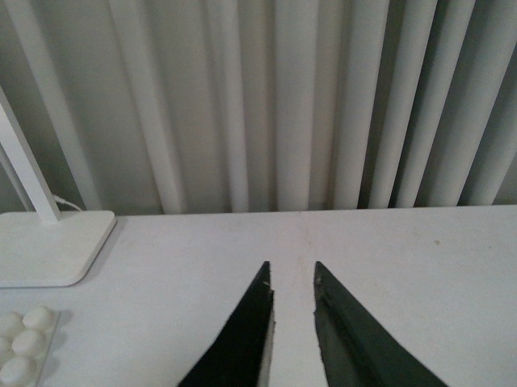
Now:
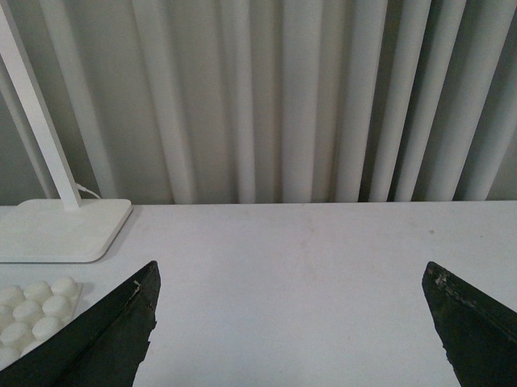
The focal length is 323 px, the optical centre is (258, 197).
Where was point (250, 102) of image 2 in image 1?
[240, 105]
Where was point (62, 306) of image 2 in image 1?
[35, 343]
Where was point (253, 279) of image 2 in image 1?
hidden
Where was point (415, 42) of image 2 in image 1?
[421, 37]
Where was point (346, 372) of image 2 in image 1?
out of view
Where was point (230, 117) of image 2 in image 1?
[219, 120]
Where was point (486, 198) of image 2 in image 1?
[493, 202]
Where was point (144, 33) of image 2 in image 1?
[120, 30]
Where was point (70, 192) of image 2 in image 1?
[47, 205]
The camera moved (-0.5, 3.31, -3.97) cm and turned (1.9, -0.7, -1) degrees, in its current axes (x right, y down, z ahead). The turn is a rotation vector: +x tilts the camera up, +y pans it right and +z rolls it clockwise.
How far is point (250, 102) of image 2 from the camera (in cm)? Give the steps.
In image 1: (240, 105)
Lens distortion: small
Without the rotation = (240, 105) rotated by (-1.9, 0.7, 1) degrees = (246, 116)
Disparity in y = 116 − 102 = 14 px
Pixels from centre = 116 − 197 = -81 px
Depth = (focal length × move down − pixels from centre × move ahead) ÷ disparity = (323 × 3.31 − (-81) × (-3.97)) ÷ 14 = (1069.13 − 321.57) ÷ 14 = 747.56 ÷ 14 = 53.4 cm
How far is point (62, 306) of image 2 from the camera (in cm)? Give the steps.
In image 1: (35, 343)
Lens distortion: small
Without the rotation = (35, 343) rotated by (-1.9, 0.7, 1) degrees = (35, 351)
Disparity in y = 351 − 306 = 45 px
Pixels from centre = 351 − 197 = 154 px
Depth = (focal length × move down − pixels from centre × move ahead) ÷ disparity = (323 × 3.31 − 154 × (-3.97)) ÷ 45 = (1069.13 − (-611.38)) ÷ 45 = 1680.51 ÷ 45 = 37.3 cm
